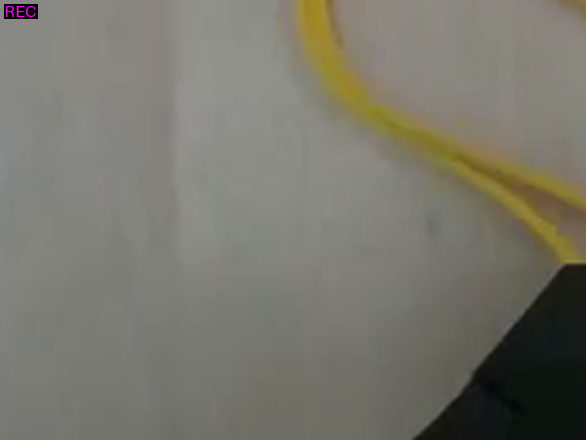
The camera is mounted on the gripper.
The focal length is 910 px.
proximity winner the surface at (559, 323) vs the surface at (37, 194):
surface at (559, 323)
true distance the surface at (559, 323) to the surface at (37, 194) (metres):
0.08
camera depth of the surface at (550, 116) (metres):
0.11
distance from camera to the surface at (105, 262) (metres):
0.13
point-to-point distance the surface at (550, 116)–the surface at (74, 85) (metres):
0.06
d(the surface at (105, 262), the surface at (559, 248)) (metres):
0.06
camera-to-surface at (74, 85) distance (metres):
0.13
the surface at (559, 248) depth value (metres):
0.11
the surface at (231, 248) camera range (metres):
0.12
